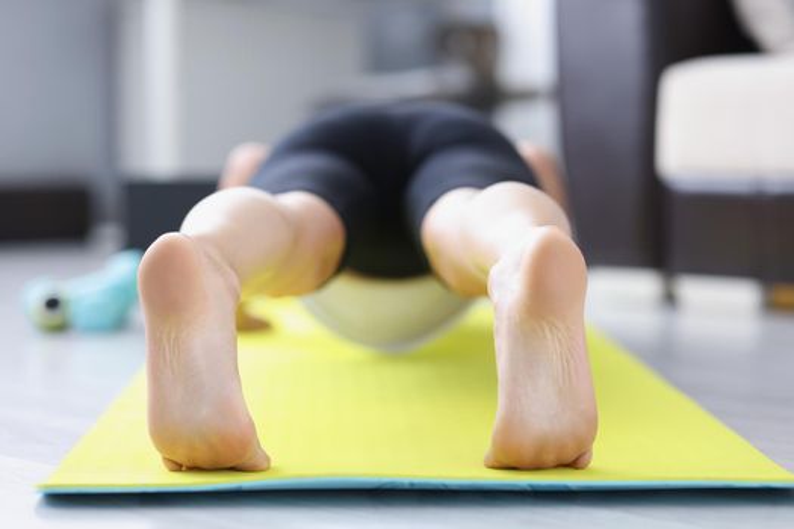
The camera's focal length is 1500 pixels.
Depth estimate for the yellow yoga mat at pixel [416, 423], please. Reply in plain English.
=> The camera is 1.36 meters from the yellow yoga mat at pixel [416, 423].
